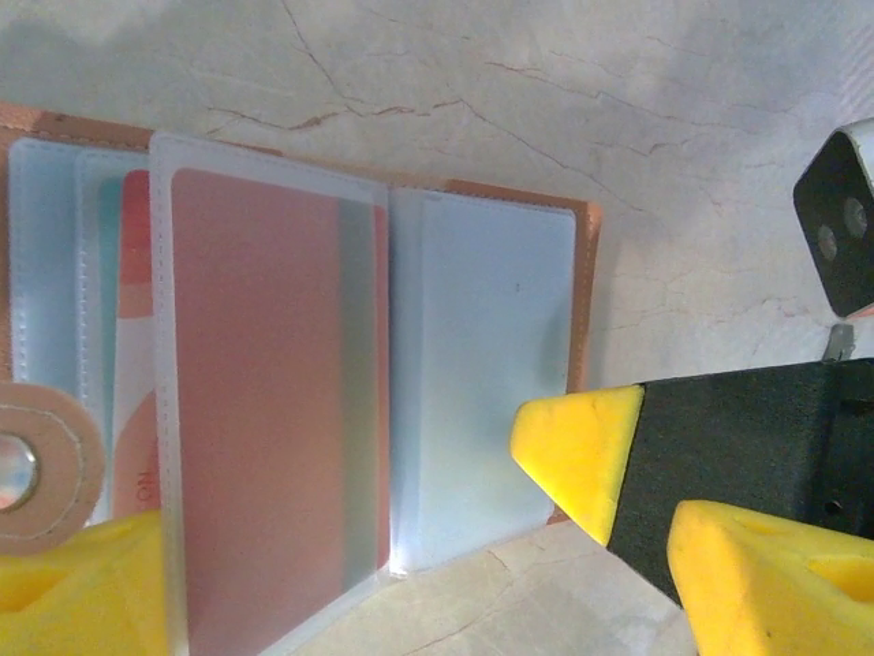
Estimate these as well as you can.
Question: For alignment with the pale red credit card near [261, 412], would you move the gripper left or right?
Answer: left

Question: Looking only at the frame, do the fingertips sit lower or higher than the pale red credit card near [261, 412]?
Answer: lower

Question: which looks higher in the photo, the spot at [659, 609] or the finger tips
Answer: the finger tips

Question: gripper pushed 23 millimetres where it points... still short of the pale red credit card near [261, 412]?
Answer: no

